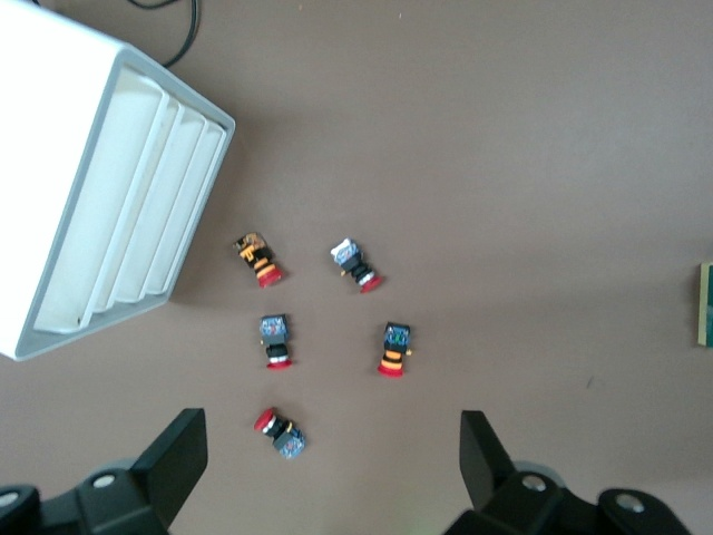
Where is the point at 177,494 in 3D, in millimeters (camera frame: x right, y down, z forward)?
(-55, 67, 129)

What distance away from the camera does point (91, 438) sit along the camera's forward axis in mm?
684

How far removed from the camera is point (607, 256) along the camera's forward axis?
2.059 feet

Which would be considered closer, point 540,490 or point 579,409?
point 540,490

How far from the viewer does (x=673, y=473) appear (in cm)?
66.5

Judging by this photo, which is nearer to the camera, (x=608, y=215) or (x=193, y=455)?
(x=193, y=455)

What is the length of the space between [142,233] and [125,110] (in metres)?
0.168

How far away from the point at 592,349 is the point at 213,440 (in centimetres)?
60.1

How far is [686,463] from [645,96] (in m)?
0.555

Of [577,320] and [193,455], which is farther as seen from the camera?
[577,320]

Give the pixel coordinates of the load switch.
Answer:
(705, 304)

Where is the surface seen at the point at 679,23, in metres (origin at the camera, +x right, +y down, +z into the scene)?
(0.436, -0.339, 0.587)

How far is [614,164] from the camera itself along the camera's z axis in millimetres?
612

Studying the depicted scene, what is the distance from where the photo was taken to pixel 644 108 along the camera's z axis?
60.2cm

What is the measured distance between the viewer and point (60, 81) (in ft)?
1.123

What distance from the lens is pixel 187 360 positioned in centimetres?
66.4

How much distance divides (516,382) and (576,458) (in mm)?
158

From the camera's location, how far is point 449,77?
1.977 feet
